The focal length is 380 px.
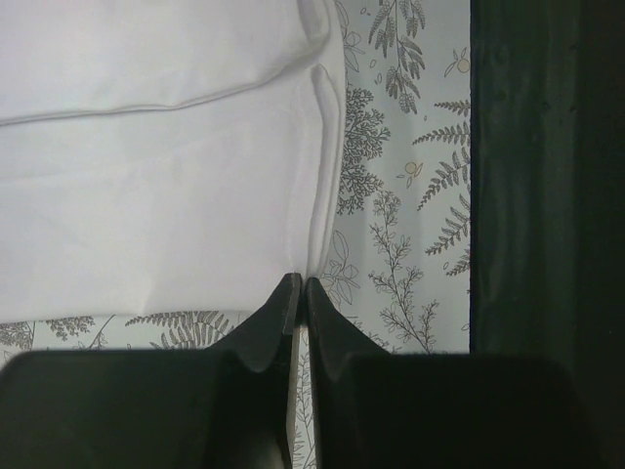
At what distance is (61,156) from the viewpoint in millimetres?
260

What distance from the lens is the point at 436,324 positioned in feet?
0.828

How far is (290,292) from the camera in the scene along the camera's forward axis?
0.120m

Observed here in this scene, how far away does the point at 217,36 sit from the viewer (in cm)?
25.0

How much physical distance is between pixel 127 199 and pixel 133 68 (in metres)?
0.088

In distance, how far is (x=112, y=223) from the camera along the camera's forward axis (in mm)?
260

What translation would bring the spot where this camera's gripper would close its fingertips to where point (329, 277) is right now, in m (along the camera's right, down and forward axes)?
(0.018, 0.008, 0.105)

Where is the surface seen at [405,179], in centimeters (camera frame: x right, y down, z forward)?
(6.6, -3.8, 24.9)

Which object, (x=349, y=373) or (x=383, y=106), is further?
(x=383, y=106)

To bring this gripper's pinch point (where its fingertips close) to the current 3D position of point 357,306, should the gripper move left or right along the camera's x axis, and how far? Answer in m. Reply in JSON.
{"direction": "right", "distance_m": 0.037}

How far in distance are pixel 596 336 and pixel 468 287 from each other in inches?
3.51

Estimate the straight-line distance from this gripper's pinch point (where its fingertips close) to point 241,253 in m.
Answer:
0.109

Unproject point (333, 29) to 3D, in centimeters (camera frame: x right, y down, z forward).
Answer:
(1.7, -12.3, 22.5)

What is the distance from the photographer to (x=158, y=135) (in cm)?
25.6

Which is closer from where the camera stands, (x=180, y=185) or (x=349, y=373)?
(x=349, y=373)

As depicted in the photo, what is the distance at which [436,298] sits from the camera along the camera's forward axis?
0.252 meters

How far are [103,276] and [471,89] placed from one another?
275mm

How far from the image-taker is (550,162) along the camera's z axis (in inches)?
9.61

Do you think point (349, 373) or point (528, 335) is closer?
point (349, 373)

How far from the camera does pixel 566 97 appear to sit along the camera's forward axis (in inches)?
9.52

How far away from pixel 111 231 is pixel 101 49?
0.403 ft

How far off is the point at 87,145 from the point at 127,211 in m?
0.053

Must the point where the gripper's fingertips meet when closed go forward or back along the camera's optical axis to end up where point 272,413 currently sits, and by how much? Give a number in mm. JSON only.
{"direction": "back", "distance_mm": 96}

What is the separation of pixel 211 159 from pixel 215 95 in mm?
42

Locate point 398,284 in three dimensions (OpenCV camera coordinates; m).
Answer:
(0.062, 0.031, 0.253)
